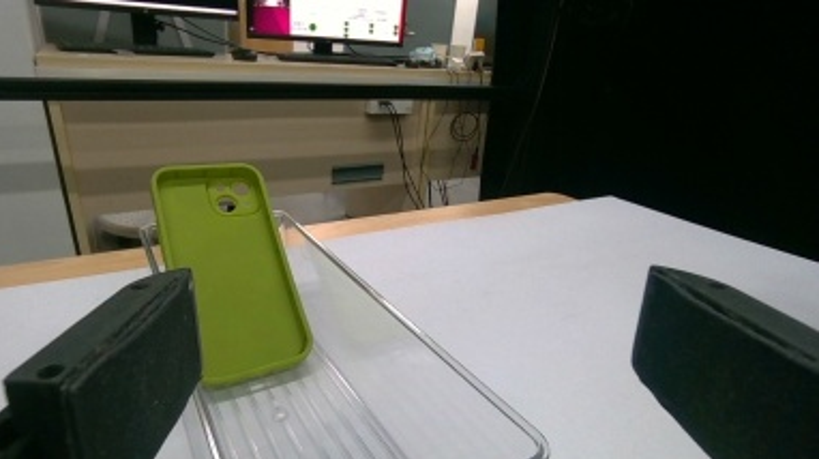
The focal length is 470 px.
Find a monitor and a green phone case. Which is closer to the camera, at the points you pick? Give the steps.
Monitor: at (322, 22), depth ≈ 171.1 cm
Green phone case: at (221, 241), depth ≈ 31.1 cm
Compare the depths: 31.1 < 171.1
Answer: green phone case
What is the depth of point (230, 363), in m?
0.277
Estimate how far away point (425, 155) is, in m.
1.800
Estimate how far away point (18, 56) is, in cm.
108.1
